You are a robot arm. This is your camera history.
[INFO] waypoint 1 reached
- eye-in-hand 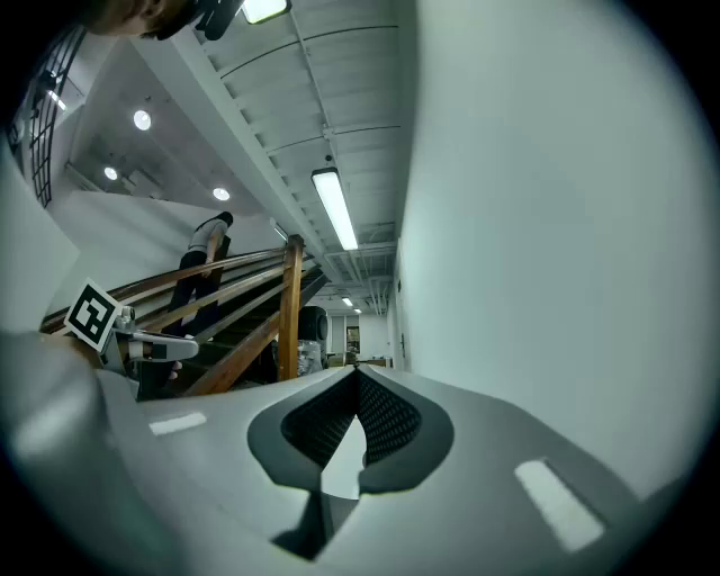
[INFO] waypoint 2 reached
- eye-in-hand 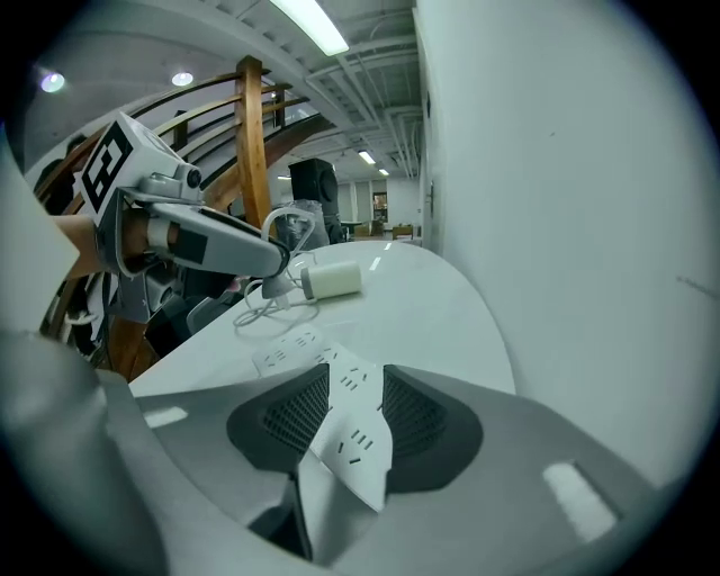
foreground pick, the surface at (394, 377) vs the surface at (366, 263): The surface at (394, 377).
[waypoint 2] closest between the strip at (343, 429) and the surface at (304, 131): The strip at (343, 429).
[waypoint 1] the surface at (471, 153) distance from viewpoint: 33.0 cm.
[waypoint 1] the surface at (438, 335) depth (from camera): 77.4 cm.
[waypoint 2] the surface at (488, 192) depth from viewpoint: 25.0 cm.
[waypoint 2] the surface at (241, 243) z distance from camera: 9.8 cm.
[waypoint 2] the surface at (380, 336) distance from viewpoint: 23.2 cm.
